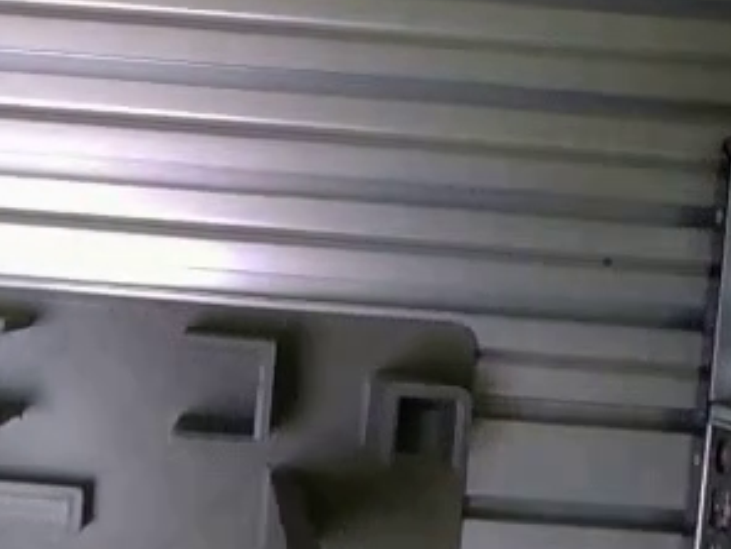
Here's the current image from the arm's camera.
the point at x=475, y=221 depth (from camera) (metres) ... 0.384
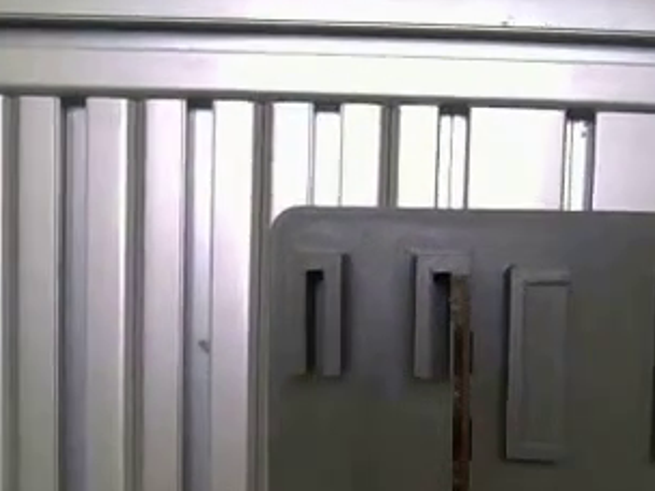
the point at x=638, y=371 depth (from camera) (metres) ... 0.251
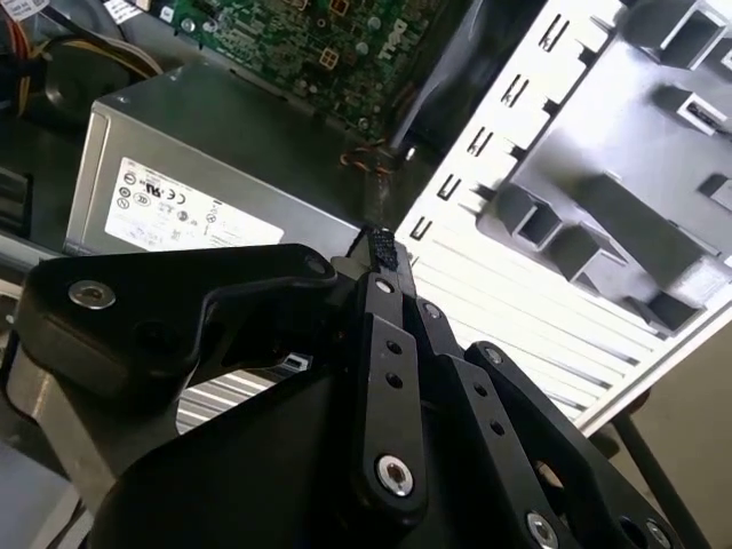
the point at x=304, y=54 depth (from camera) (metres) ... 0.307
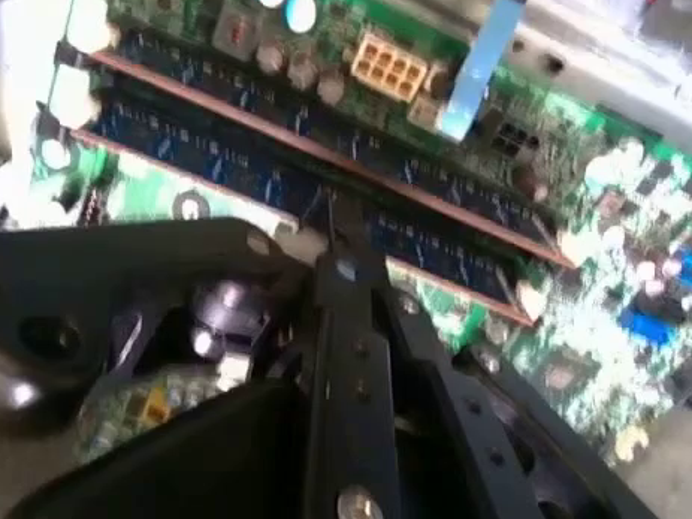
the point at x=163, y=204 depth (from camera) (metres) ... 0.186
